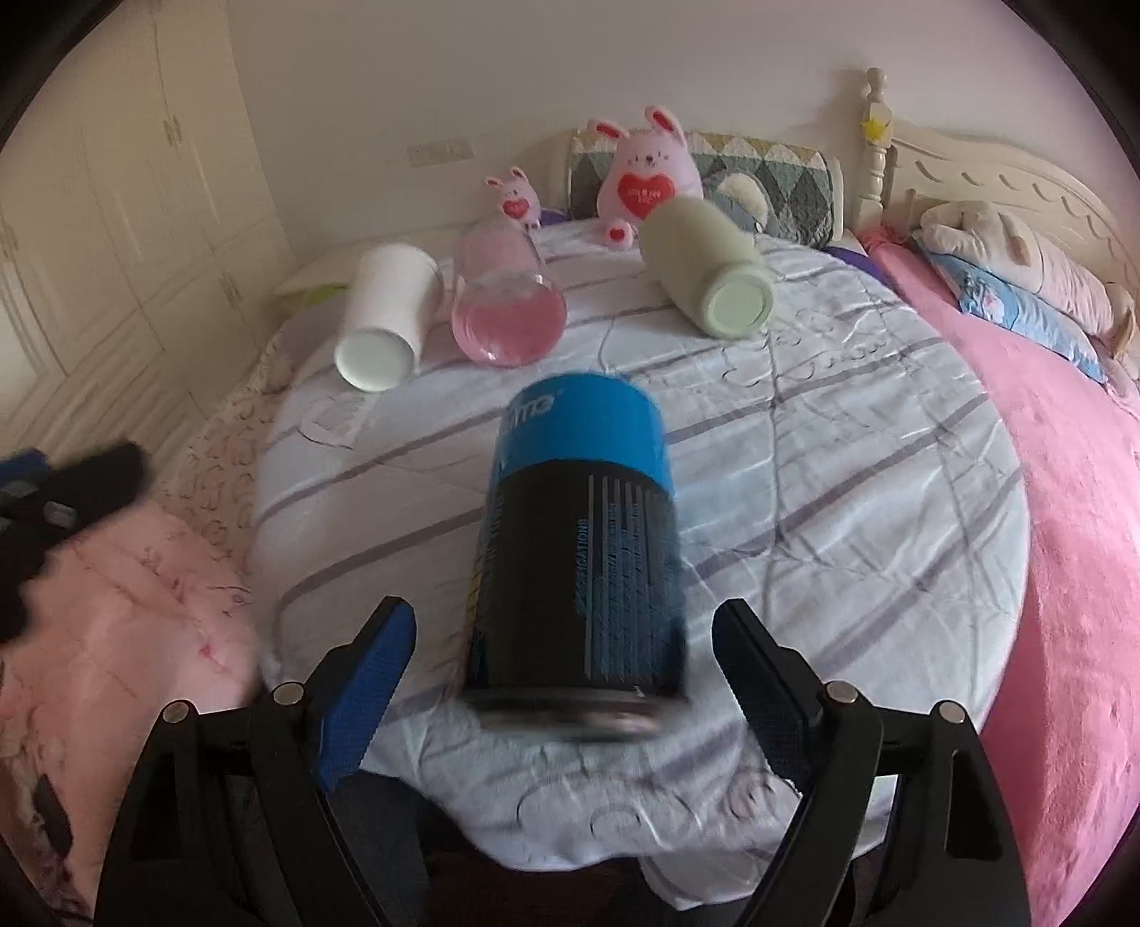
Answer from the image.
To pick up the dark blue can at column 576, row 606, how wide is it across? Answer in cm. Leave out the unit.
5.6

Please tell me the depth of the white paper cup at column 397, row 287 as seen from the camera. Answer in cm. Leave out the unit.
25.1

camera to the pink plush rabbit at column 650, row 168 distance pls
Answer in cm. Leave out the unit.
34.6

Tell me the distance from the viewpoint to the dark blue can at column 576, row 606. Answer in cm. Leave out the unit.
9.9

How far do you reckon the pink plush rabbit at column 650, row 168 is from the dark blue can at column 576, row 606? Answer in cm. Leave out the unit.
43.3

